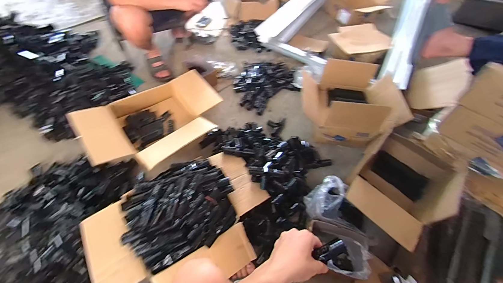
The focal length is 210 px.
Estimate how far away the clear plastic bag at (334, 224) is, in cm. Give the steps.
Endpoints: (325, 177), (366, 279)
Actual span ~ 41.2 cm
Apparent span = sqrt((366 - 325)**2 + (279 - 177)**2) = 110 px
Distance from the camera = focal length * actual span / apparent span = 210 * 41.2 / 110 = 78.7 cm
